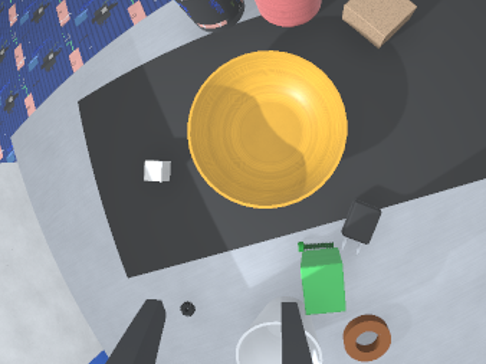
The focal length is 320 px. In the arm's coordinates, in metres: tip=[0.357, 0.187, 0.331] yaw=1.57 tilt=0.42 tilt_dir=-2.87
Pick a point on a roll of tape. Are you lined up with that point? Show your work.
Roll of tape: pixel (373, 347)
Spot straight below the gripper: (280, 217)
Offset right in the image ≈ 0.122 m
Offset up in the image ≈ -0.167 m
Image right, in the arm's axes = (cos(yaw), sin(yaw)) = (cos(1.57), sin(1.57)) = (0.001, 1.000)
Image up, in the arm's axes = (-sin(yaw), cos(yaw)) = (-1.000, 0.001)
Move = offset right × image right + offset up × image up = 0.122 × (0.001, 1.000) + (-0.167) × (-1.000, 0.001) = (0.167, 0.122) m
Goal = tip + move = (0.357, 0.187) + (0.167, 0.122) = (0.524, 0.309) m
Distance to move = √(0.167² + 0.122²) = 0.207 m
Lined up (within 0.02 m)? 0.207 ≥ 0.02, so no
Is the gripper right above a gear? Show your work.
Gear: pixel (187, 311)
Spot straight below the gripper: (280, 217)
Offset right in the image ≈ -0.127 m
Offset up in the image ≈ -0.129 m
Image right, in the arm's axes = (cos(yaw), sin(yaw)) = (cos(1.57), sin(1.57)) = (0.001, 1.000)
Image up, in the arm's axes = (-sin(yaw), cos(yaw)) = (-1.000, 0.001)
Move = offset right × image right + offset up × image up = -0.127 × (0.001, 1.000) + (-0.129) × (-1.000, 0.001) = (0.129, -0.127) m
Goal = tip + move = (0.357, 0.187) + (0.129, -0.127) = (0.486, 0.060) m
Distance to move = √(0.129² + (-0.127)²) = 0.181 m
Lined up (within 0.02 m)? 0.181 ≥ 0.02, so no
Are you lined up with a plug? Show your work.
Plug: pixel (360, 223)
Spot straight below the gripper: (280, 217)
Offset right in the image ≈ 0.091 m
Offset up in the image ≈ -0.002 m
Image right, in the arm's axes = (cos(yaw), sin(yaw)) = (cos(1.57), sin(1.57)) = (0.001, 1.000)
Image up, in the arm's axes = (-sin(yaw), cos(yaw)) = (-1.000, 0.001)
Move = offset right × image right + offset up × image up = 0.091 × (0.001, 1.000) + (-0.002) × (-1.000, 0.001) = (0.002, 0.091) m
Goal = tip + move = (0.357, 0.187) + (0.002, 0.091) = (0.359, 0.278) m
Distance to move = √(0.002² + 0.091²) = 0.091 m
Lined up (within 0.02 m)? 0.091 ≥ 0.02, so no
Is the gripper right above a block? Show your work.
Block: pixel (322, 281)
Spot straight below the gripper: (280, 217)
Offset right in the image ≈ 0.049 m
Offset up in the image ≈ -0.054 m
Image right, in the arm's axes = (cos(yaw), sin(yaw)) = (cos(1.57), sin(1.57)) = (0.001, 1.000)
Image up, in the arm's axes = (-sin(yaw), cos(yaw)) = (-1.000, 0.001)
Move = offset right × image right + offset up × image up = 0.049 × (0.001, 1.000) + (-0.054) × (-1.000, 0.001) = (0.054, 0.049) m
Goal = tip + move = (0.357, 0.187) + (0.054, 0.049) = (0.411, 0.236) m
Distance to move = √(0.054² + 0.049²) = 0.073 m
Lined up (within 0.02 m)? 0.073 ≥ 0.02, so no
